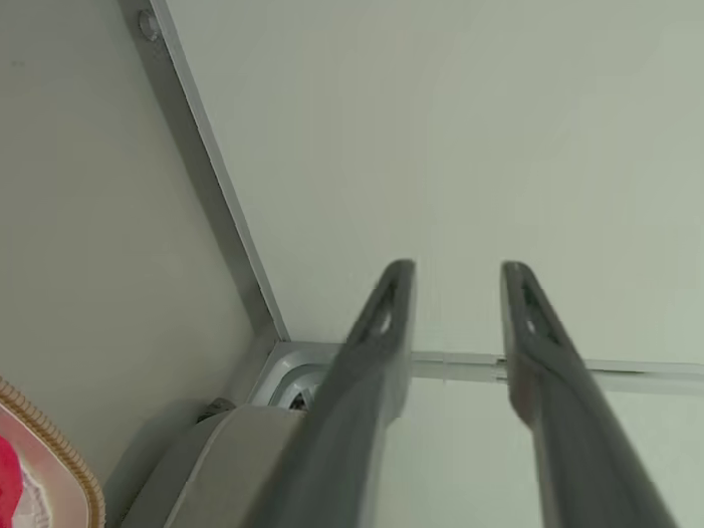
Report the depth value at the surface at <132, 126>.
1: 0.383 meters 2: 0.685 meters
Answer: 2
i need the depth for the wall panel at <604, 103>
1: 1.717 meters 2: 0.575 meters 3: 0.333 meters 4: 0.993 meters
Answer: 2
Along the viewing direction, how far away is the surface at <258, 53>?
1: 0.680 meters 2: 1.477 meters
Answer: 1
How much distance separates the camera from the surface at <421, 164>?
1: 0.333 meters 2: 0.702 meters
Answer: 2
